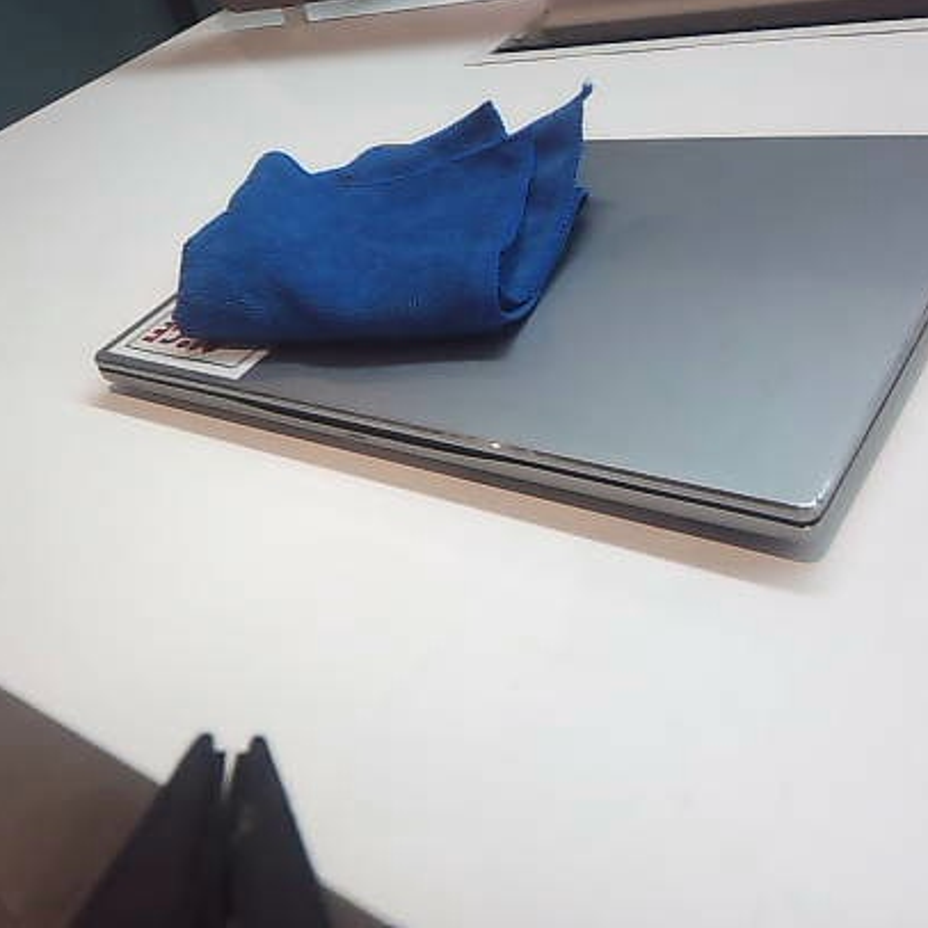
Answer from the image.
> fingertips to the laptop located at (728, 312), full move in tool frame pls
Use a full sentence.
The TCP reaches the laptop located at (728, 312) after a tool-frame translation of 14.2 cm to the right, 8.9 cm down and 26.2 cm forward.
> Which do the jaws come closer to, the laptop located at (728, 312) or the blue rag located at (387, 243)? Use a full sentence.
Given the laptop located at (728, 312) and the blue rag located at (387, 243), the closer one to the gripper is the laptop.
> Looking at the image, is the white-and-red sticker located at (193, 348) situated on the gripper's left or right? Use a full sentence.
To reach the white-and-red sticker located at (193, 348), the hand has to go left.
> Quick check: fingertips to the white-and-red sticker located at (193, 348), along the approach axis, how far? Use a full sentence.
To be level with the white-and-red sticker located at (193, 348), the gripper must still advance 33.4 cm.
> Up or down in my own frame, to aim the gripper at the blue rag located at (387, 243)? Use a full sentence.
To aim directly at the blue rag located at (387, 243), the end effector must shift, in its own frame, down.
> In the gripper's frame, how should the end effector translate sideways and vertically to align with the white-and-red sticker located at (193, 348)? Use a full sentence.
In the end effector's frame, pointing the fingers straight at the white-and-red sticker located at (193, 348) calls for a shift of 5.9 cm to the left and 14.8 cm down.
